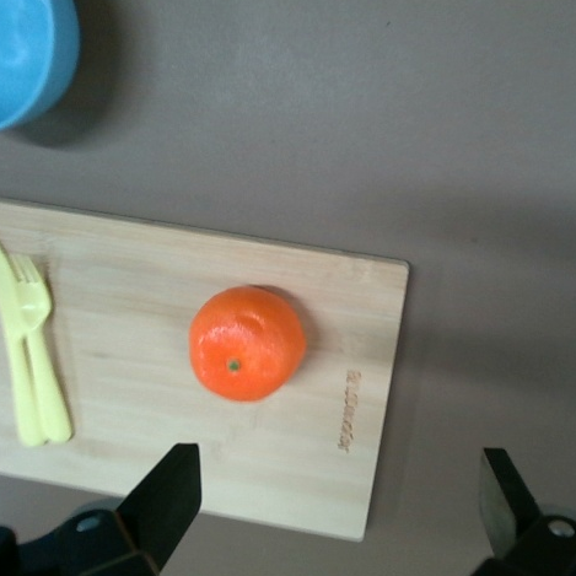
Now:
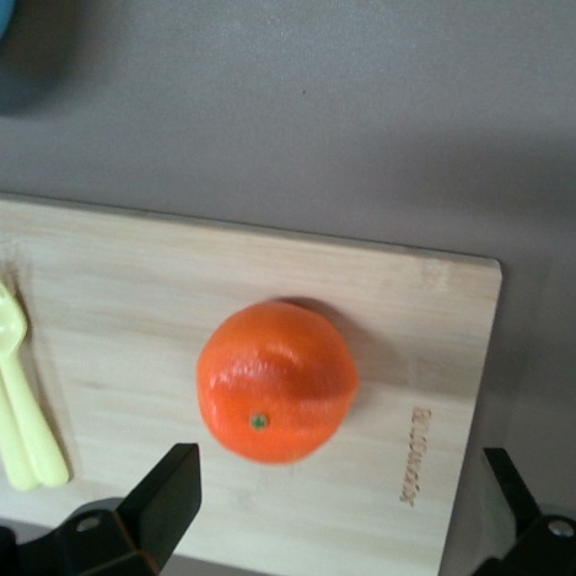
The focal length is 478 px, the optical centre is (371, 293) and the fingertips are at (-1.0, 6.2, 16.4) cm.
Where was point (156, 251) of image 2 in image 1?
[159, 249]
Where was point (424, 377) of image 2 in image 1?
[355, 346]
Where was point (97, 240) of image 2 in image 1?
[115, 240]
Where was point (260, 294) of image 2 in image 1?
[236, 282]
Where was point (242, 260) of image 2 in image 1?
[224, 257]
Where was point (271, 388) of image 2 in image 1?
[244, 341]
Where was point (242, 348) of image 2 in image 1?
[224, 313]
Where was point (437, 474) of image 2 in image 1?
[366, 424]
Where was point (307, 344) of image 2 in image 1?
[270, 313]
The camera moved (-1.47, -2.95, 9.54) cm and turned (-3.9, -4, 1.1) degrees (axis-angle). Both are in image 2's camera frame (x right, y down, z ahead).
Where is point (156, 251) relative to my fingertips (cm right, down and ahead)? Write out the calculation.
Match in image 1: (159, 249)
Lens distortion: small
Corrected for the turn = (159, 249) rotated by (3.9, 4, -1.1) degrees = (195, 221)
Disparity in x = 195 − 156 = 39 px
Pixels from centre = 195 − 371 = -176 px
Depth = (focal length × move right − pixels from centre × move ahead) ÷ disparity = (478 × (-1.47) − (-176) × 9.54) ÷ 39 = (-702.66 − (-1679.04)) ÷ 39 = 976.38 ÷ 39 = 25.0 cm
Right of the camera = (x − centre x) × depth ÷ focal length = (156 − 371) × 25.0 ÷ 478 = -11.2 cm
Down from the camera = (y − centre y) × depth ÷ focal length = (251 − 293) × 25.0 ÷ 478 = -2.2 cm
Offset = (right, down, depth) − fingertips = (-11.2, -2.2, 25.0) − (-1.0, 6.2, 16.4) = (-10.2, -8.4, 8.6) cm
Between the fingers? no
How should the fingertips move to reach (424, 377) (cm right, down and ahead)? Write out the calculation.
Match in image 1: (355, 346)
Lens distortion: small
Corrected for the turn = (355, 346) rotated by (3.9, 4, -1.1) degrees = (389, 313)
Disparity in y = 313 − 377 = -64 px
Pixels from centre = 313 − 293 = 20 px
Depth = (focal length × move down − pixels from centre × move ahead) ÷ disparity = (478 × (-2.95) − 20 × 9.54) ÷ (-64) = (-1410.1 − 190.8) ÷ (-64) = -1600.9 ÷ (-64) = 25.0 cm
Right of the camera = (x − centre x) × depth ÷ focal length = (424 − 371) × 25.0 ÷ 478 = 2.8 cm
Down from the camera = (y − centre y) × depth ÷ focal length = (377 − 293) × 25.0 ÷ 478 = 4.4 cm
Offset = (right, down, depth) − fingertips = (2.8, 4.4, 25.0) − (-1.0, 6.2, 16.4) = (3.8, -1.8, 8.6) cm
Between the fingers? no
